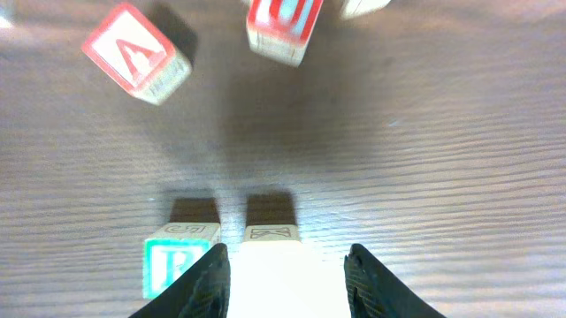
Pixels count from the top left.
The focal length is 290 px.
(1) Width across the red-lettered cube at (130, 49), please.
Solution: 3.0 centimeters
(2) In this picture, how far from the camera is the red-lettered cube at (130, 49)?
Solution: 12.8 centimeters
